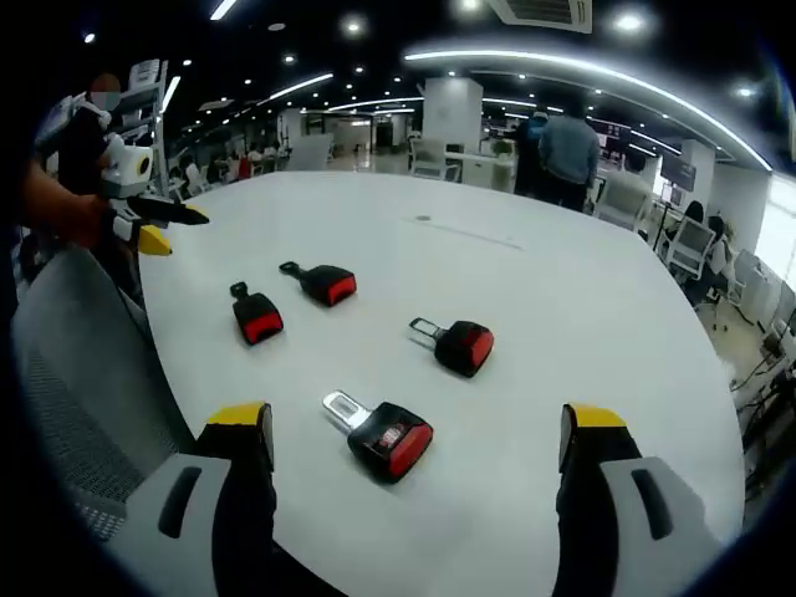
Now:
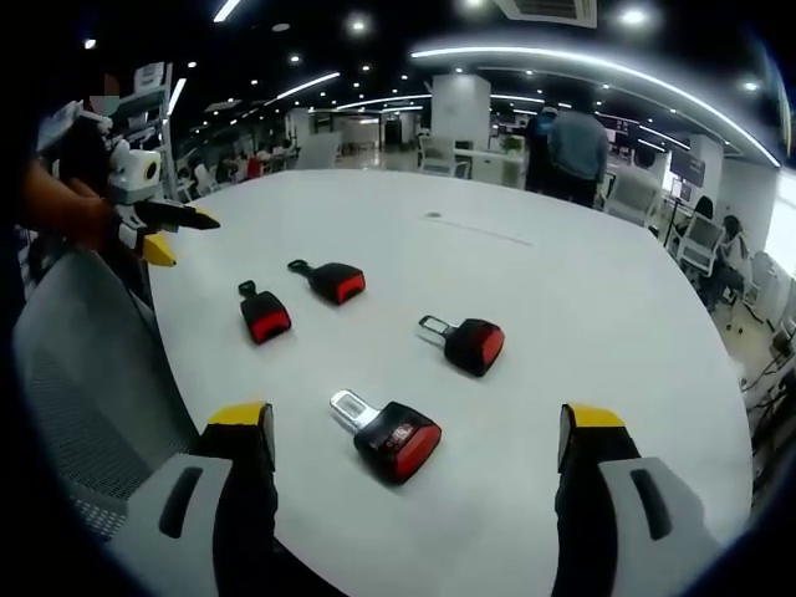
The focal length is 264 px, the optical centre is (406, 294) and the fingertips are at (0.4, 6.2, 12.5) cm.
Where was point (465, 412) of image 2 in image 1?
[456, 412]
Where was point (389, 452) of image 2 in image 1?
[383, 451]
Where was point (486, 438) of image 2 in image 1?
[477, 437]
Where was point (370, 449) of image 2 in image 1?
[363, 449]
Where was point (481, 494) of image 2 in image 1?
[475, 494]
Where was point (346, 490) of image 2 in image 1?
[341, 490]
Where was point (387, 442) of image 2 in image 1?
[380, 442]
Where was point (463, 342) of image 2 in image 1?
[453, 344]
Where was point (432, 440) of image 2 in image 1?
[424, 440]
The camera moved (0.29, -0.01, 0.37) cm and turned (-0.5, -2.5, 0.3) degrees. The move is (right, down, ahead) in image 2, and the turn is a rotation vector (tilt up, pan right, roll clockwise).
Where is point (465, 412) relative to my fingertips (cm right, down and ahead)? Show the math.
In image 1: (456, 412)
Lens distortion: small
With the camera's turn undone = (456, 412) rotated by (0.5, 2.5, -0.3) degrees = (468, 410)
Parallax in x = 468 - 465 = 3 px, too small to triangulate
Depth ≈ 20.8 cm
Right of the camera ≈ 5.1 cm
Down from the camera ≈ 10.2 cm
From the fingertips = (right, down, depth) - fingertips = (5.1, 10.2, 20.8) - (0.4, 6.2, 12.5) = (4.7, 4.0, 8.3) cm
Would closing now pinch that exact spot? no
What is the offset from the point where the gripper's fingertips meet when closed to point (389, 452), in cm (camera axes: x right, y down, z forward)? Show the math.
In image 1: (383, 451)
Lens distortion: too large to triangulate
Depth ≈ 15.4 cm
Right of the camera ≈ -1.1 cm
Down from the camera ≈ 10.6 cm
From the fingertips = (right, down, depth) - fingertips = (-1.1, 10.6, 15.4) - (0.4, 6.2, 12.5) = (-1.5, 4.4, 2.9) cm
Would closing now pinch that exact spot? no
